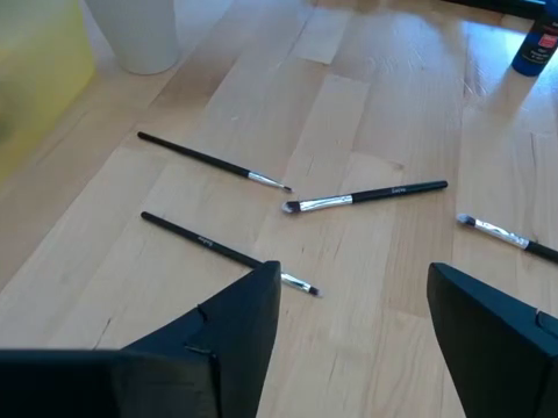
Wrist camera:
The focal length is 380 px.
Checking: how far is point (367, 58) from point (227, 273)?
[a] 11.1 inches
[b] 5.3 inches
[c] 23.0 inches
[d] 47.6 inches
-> [a] 11.1 inches
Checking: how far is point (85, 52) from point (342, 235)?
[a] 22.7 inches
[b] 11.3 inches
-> [b] 11.3 inches
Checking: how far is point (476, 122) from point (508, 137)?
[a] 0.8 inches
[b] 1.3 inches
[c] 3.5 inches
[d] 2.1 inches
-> [b] 1.3 inches
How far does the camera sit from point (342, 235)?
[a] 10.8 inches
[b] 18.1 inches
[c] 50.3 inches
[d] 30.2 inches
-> [a] 10.8 inches
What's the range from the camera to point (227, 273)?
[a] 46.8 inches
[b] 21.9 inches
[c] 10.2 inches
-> [c] 10.2 inches
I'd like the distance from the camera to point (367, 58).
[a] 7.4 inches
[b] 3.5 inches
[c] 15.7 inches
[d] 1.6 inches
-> [c] 15.7 inches
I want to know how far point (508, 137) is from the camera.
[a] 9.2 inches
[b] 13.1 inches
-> [b] 13.1 inches
